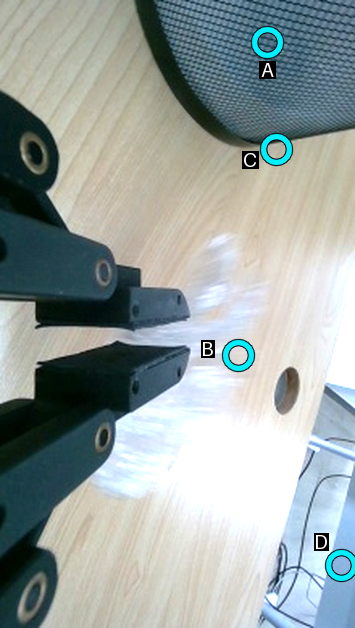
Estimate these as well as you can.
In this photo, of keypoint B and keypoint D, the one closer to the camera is keypoint B.
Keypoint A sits 6.9 in from the camera.
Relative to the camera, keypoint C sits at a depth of 12.1 in.
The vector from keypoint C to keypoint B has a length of 7.3 in.
